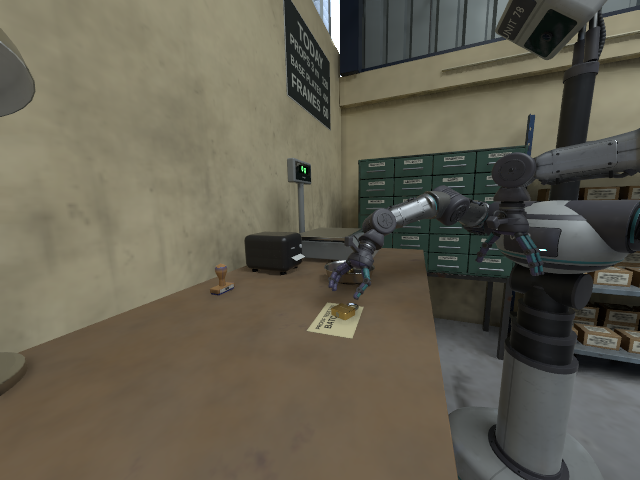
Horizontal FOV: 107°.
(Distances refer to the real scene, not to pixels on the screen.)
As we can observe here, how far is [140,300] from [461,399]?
4.981 feet

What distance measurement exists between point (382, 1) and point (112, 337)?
280.6 centimetres

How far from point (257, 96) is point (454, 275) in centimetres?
153.9

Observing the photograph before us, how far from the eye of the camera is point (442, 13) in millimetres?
1821

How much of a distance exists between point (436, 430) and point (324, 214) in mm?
1655

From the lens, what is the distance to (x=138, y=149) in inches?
23.59

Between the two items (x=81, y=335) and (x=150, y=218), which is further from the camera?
(x=150, y=218)

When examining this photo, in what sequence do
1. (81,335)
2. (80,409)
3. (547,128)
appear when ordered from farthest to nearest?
(547,128), (81,335), (80,409)

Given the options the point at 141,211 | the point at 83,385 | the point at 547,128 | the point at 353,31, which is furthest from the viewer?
the point at 353,31

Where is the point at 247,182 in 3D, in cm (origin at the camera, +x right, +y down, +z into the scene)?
(-30.4, -24.1, 99.1)

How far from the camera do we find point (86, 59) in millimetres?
500

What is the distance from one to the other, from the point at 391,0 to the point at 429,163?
153.8 centimetres

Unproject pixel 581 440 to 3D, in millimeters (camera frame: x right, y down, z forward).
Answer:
(1124, 861, 1015)

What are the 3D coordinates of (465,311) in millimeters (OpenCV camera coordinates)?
(1234, 606, 2003)

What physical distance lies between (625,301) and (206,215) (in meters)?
2.664

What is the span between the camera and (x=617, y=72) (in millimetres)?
1475

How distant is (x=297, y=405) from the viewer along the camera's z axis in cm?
27.5

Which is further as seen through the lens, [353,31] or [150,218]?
[353,31]

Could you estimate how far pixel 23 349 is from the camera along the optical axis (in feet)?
1.422

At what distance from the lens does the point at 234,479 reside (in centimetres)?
20.2

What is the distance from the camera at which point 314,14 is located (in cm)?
153.8

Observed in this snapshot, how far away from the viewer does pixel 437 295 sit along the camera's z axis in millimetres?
2066
